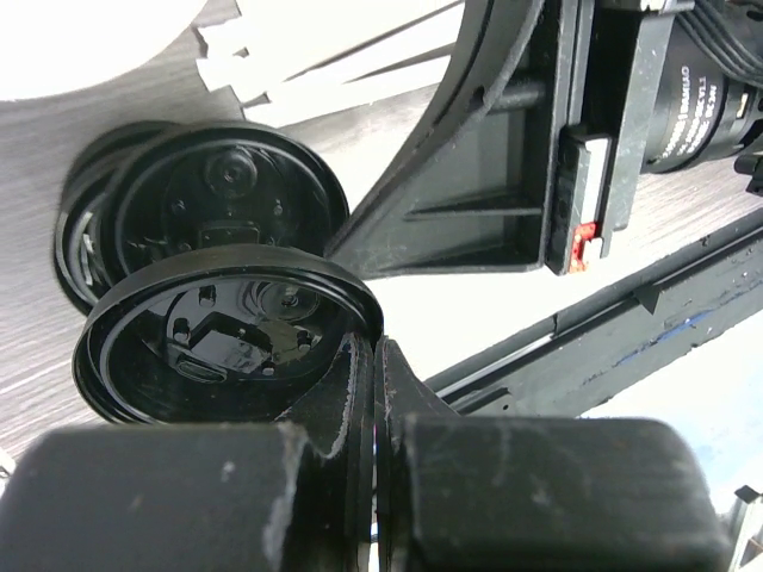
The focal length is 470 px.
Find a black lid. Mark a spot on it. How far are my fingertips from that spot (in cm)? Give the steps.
Where the fingertips would meet: at (372, 345), depth ≈ 14.9 cm
Black lid: at (223, 333), depth ≈ 14.6 cm
Forward = object depth - fingertip depth = 14.6 - 14.9 = -0.3 cm
Right of the fingertips ≈ -4.6 cm
Down from the fingertips ≈ -0.4 cm
Straight-line distance = sqrt(forward^2 + right^2 + down^2) = sqrt((-0.3)^2 + (-4.6)^2 + (-0.4)^2) = 4.6 cm
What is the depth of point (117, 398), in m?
0.132
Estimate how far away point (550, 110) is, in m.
0.144
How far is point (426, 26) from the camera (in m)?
0.262
